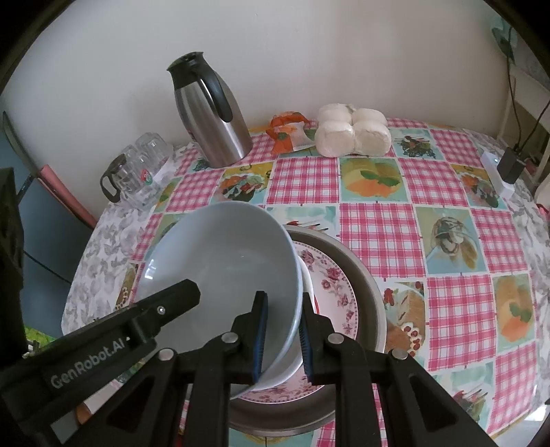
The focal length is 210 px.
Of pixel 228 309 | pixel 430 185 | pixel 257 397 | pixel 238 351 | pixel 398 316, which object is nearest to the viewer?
pixel 238 351

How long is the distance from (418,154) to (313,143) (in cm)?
22.5

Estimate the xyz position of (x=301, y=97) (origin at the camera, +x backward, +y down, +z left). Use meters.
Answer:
(-0.458, -0.381, -0.058)

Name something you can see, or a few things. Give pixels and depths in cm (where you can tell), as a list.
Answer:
- pink floral plate [333, 285]: 22.0 cm
- white bowl [308, 289]
- orange packet [285, 131]: 39.5 cm
- checked tablecloth [378, 224]: 28.6 cm
- round metal pan [371, 303]: 18.7 cm
- steel thermos jug [213, 113]

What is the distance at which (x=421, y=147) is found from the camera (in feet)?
1.140

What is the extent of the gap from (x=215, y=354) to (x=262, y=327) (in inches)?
1.10

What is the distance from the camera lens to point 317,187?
1.144 ft

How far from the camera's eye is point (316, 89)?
434 millimetres

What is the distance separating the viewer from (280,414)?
154mm

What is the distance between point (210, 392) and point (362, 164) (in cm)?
39.8

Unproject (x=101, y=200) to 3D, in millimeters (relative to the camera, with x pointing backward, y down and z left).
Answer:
(-937, -255, 1096)

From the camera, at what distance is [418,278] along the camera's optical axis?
0.231 metres

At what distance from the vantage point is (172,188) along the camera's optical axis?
1.541 ft

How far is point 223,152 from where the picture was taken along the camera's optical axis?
428 millimetres

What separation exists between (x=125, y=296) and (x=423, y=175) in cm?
61.6

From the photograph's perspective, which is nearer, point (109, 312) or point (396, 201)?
point (396, 201)

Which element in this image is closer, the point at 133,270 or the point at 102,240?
the point at 133,270

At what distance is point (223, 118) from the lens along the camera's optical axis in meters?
0.327
